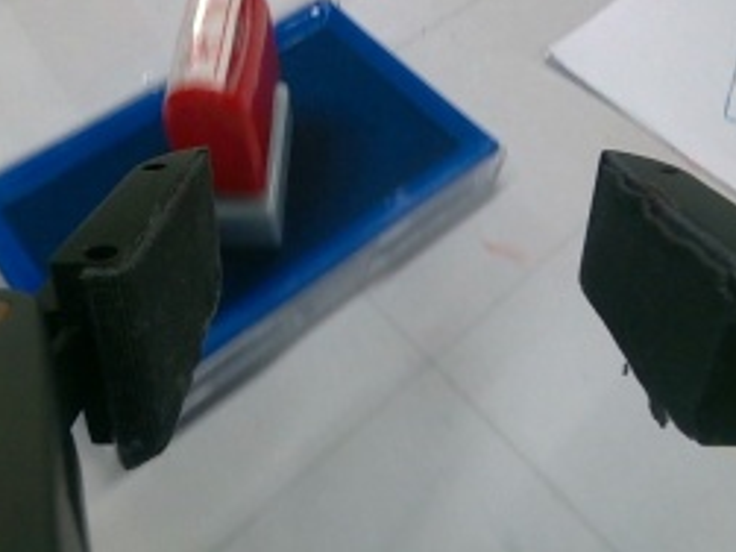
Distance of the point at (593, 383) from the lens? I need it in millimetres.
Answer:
171 millimetres.
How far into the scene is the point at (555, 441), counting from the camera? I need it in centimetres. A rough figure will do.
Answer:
16 centimetres.
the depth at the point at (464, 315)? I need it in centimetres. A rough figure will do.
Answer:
18 centimetres.
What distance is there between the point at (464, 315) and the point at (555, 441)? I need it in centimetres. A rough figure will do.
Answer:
4 centimetres.
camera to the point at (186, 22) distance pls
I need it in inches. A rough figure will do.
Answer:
5 inches.
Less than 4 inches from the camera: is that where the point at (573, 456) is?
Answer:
Nope.
